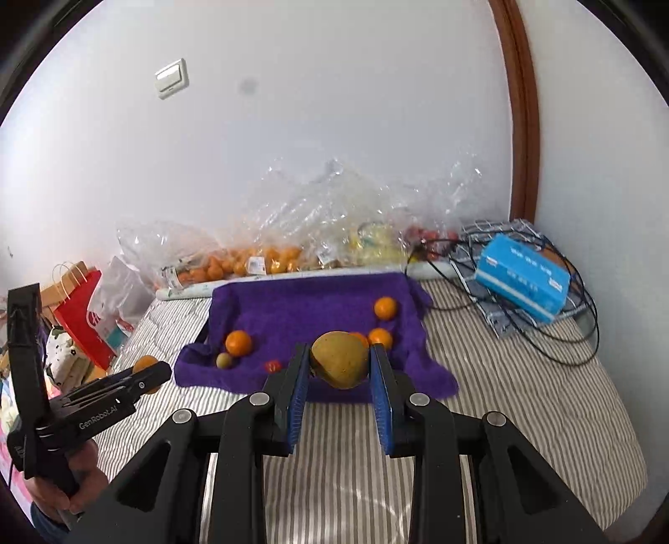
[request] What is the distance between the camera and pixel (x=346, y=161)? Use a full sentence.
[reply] Pixel (x=346, y=161) has a depth from the camera of 50.8 centimeters.
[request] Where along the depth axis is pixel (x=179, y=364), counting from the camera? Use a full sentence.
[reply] The picture puts pixel (x=179, y=364) at a depth of 32.2 centimeters.
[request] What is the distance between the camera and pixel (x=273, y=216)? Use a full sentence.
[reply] Looking through the camera, pixel (x=273, y=216) is about 52.1 centimeters away.
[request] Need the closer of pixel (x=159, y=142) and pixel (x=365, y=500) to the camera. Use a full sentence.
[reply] Of pixel (x=159, y=142) and pixel (x=365, y=500), the camera is closer to pixel (x=365, y=500).
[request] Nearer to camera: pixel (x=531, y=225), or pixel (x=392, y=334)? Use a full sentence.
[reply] Of pixel (x=531, y=225) and pixel (x=392, y=334), the lower depth value goes to pixel (x=392, y=334).
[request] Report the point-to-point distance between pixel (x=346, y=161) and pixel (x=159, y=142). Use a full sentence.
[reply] Measured in 3D, the distance from pixel (x=346, y=161) to pixel (x=159, y=142) is 47.5 centimeters.
